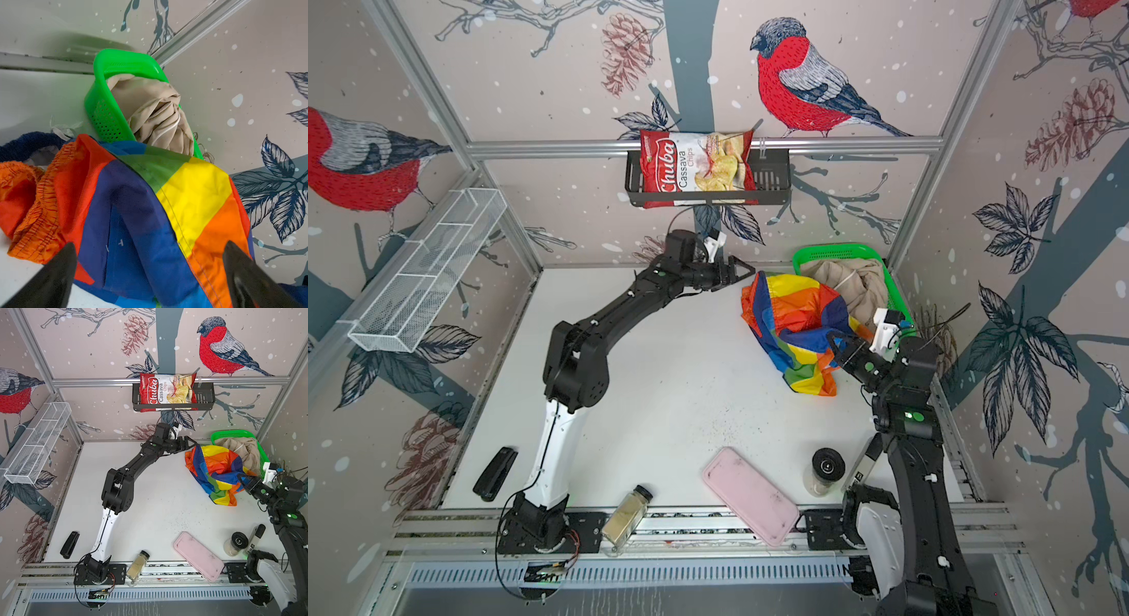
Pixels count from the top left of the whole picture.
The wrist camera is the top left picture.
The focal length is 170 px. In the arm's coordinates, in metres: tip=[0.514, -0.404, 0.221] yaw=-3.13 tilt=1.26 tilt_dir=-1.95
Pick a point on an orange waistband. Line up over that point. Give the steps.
Orange waistband: at (31, 213)
Where the gripper would land: (15, 267)
Gap right in the picture ~ -0.013 m (measured in the arm's xy plane; from this camera angle, the point appears right of the landing spot)
Gap up in the picture ~ 0.046 m
Picture right, in the arm's axes = (cos(yaw), sin(yaw)) = (cos(-3.13), sin(-3.13)) = (-1.000, -0.012)
Picture up, in the arm's axes = (-sin(yaw), cos(yaw)) = (0.012, -1.000)
Move = gap right * picture right + gap up * picture up = -0.013 * (-1.000, -0.012) + 0.046 * (0.012, -1.000) = (0.014, -0.046) m
New position = tip + move = (0.514, -0.404) + (0.014, -0.046) = (0.528, -0.450) m
Distance to move = sqrt(0.014**2 + (-0.046)**2) = 0.048 m
Lined up before moving (within 0.02 m)? 0.048 >= 0.02, so no
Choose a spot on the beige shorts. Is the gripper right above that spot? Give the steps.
Beige shorts: at (151, 111)
Where the gripper would land: (15, 267)
Gap right in the picture ~ 0.093 m
Gap up in the picture ~ 0.222 m
Picture right, in the arm's axes = (cos(yaw), sin(yaw)) = (cos(-3.13), sin(-3.13)) = (-1.000, -0.012)
Picture up, in the arm's axes = (-sin(yaw), cos(yaw)) = (0.012, -1.000)
Move = gap right * picture right + gap up * picture up = 0.093 * (-1.000, -0.012) + 0.222 * (0.012, -1.000) = (-0.090, -0.223) m
New position = tip + move = (0.514, -0.404) + (-0.090, -0.223) = (0.424, -0.627) m
Distance to move = sqrt((-0.090)**2 + (-0.223)**2) = 0.240 m
Lined up (within 0.02 m)? 0.240 >= 0.02, so no
